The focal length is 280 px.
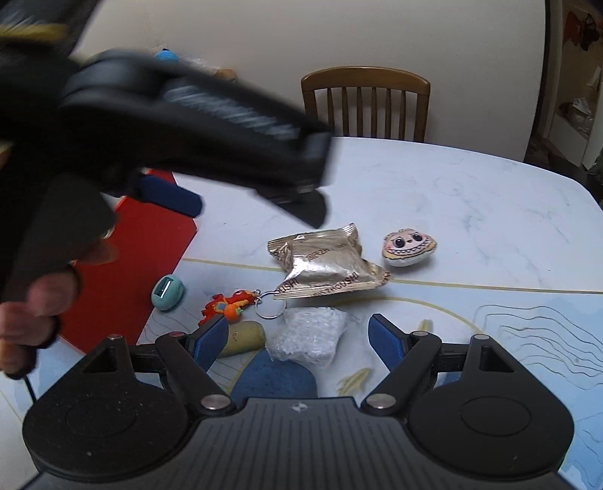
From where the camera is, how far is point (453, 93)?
835 mm

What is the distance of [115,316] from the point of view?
212mm

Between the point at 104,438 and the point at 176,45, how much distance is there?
1.31 m

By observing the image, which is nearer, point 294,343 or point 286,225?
point 294,343

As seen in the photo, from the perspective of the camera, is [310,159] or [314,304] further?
[314,304]

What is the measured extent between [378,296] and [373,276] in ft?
0.10

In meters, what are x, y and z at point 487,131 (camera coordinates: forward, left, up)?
(0.896, -0.786, 0.494)

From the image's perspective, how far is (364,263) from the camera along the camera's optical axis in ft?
0.76

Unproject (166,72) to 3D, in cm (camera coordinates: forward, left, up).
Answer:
(5.4, 3.2, 4.4)

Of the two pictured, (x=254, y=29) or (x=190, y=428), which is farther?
(x=254, y=29)

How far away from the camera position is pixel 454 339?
7.98 inches

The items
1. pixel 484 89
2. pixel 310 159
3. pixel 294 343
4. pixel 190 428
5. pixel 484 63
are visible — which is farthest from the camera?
pixel 484 89

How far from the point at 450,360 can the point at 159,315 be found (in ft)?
0.86

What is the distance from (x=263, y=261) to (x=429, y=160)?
299 millimetres

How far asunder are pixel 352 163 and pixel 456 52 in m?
0.83

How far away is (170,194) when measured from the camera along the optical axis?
16.6 cm

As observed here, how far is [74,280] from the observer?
0.08m

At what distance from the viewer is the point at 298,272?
225 mm

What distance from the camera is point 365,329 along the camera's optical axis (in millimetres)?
224

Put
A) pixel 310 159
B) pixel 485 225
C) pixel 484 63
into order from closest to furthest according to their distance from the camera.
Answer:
pixel 310 159 → pixel 485 225 → pixel 484 63

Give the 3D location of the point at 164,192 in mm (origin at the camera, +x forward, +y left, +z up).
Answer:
(160, 83, 36)

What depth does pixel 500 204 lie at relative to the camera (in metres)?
0.30

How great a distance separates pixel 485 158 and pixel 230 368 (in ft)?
1.58
